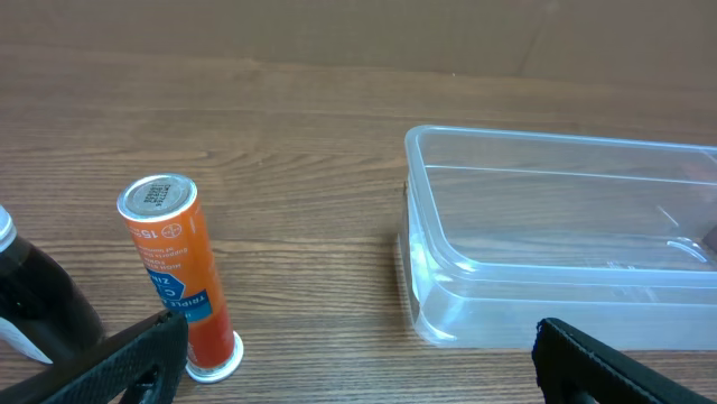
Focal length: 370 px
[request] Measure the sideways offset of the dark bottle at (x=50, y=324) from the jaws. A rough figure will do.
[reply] I'd say 15 cm to the left.
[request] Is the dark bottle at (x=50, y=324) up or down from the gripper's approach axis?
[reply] It's down in the gripper's frame.
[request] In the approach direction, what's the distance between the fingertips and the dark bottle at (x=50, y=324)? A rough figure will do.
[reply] Approximately 6 cm.
